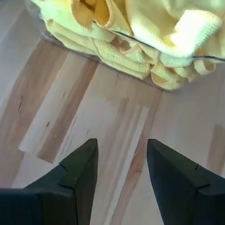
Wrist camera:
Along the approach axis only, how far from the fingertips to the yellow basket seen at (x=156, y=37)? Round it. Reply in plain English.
Measured along the approach axis, the fingertips are short of the yellow basket seen at (x=156, y=37) by 10 cm.
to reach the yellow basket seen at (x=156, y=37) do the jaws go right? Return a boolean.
true
